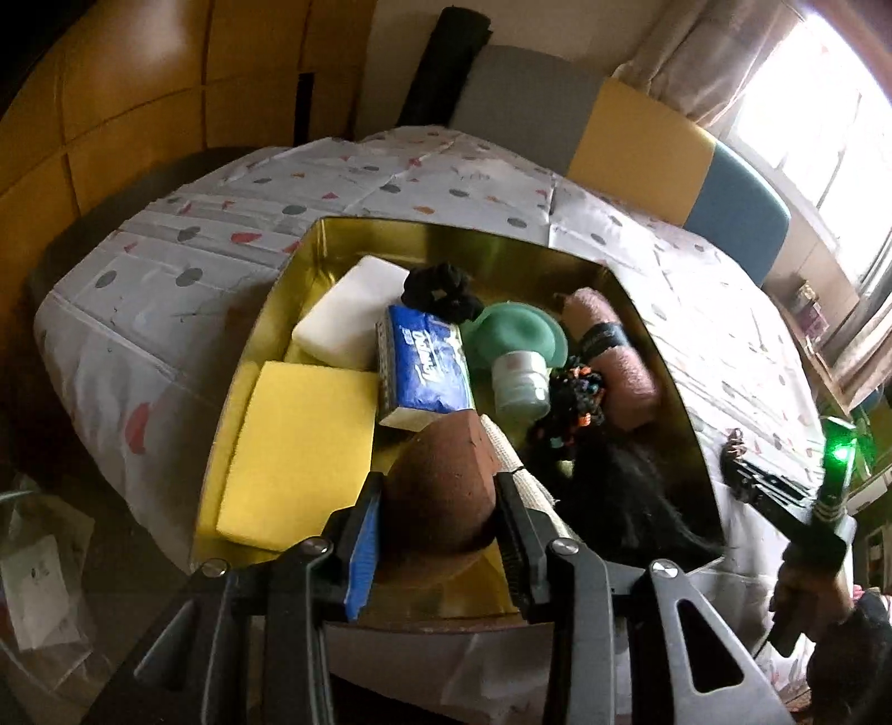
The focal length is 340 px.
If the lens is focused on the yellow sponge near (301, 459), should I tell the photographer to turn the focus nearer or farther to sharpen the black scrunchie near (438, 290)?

farther

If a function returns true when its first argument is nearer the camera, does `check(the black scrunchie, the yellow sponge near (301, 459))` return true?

no

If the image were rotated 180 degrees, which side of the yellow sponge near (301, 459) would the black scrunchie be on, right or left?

left

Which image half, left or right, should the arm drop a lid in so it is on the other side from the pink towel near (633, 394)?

left

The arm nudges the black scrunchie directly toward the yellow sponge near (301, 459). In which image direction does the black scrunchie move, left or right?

left

